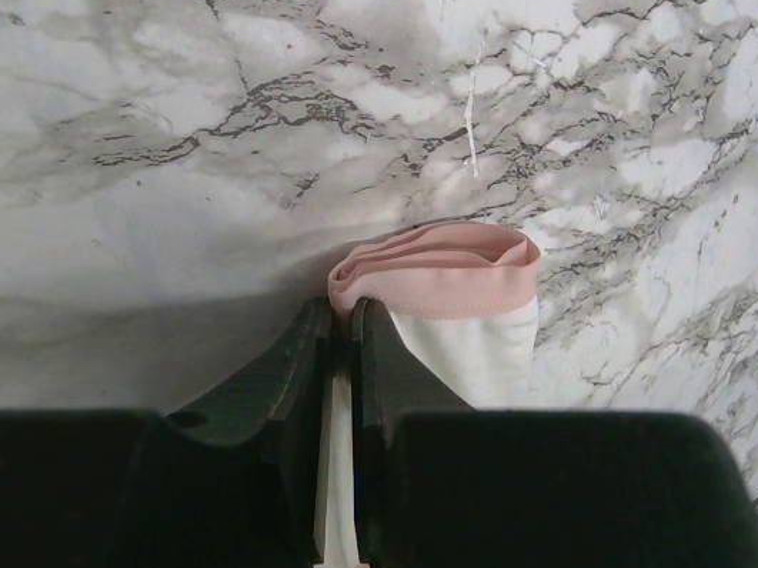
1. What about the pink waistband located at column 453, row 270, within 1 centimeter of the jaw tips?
no
